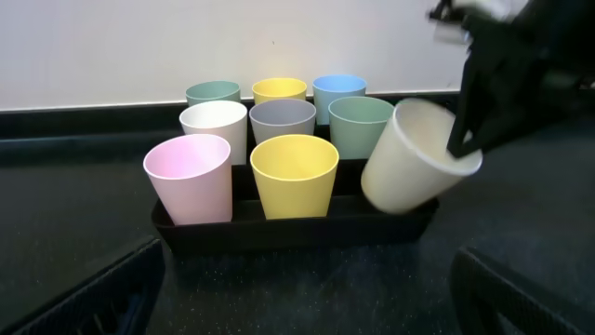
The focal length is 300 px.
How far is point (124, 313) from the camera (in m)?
0.09
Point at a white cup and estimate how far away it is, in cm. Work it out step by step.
Pixel: (416, 155)
Endpoints: (386, 124), (439, 194)
Apparent size = √((439 - 386)² + (194 - 124)²) = 88 px
Real size ≈ 7.2 cm
Depth = focal length × real size / apparent size = 300 × 7.2 / 88 = 24.5 cm
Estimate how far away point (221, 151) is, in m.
0.29
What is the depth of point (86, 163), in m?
0.43
